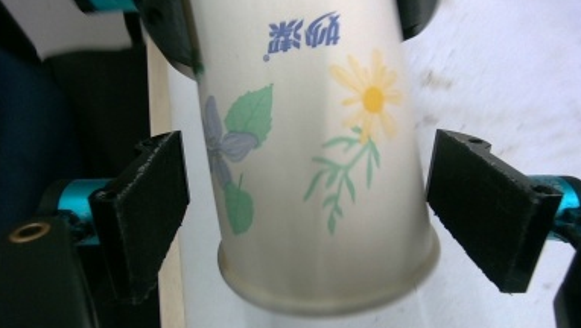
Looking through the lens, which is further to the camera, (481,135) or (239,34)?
(481,135)

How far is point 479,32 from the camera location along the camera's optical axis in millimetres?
242

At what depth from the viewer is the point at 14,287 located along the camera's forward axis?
2.00 inches

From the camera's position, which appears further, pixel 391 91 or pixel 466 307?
pixel 466 307

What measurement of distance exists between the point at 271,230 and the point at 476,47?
0.22m

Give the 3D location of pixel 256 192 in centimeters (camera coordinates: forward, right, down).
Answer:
(9.6, -1.0, 0.8)

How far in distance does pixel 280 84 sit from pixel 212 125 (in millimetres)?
25

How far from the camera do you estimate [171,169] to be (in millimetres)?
98

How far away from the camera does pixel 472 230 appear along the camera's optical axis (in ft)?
0.30

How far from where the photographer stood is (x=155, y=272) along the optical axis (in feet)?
0.28

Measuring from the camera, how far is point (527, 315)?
0.17 metres

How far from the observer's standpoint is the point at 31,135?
248 millimetres

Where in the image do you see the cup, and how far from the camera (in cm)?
[301,138], 9.2 cm

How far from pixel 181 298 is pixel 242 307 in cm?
3.2

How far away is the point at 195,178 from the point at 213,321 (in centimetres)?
7.9

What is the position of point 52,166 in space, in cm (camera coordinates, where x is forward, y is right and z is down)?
(25.6, -19.0, 0.2)

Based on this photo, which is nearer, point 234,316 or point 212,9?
point 212,9

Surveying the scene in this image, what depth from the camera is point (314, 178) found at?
93 mm
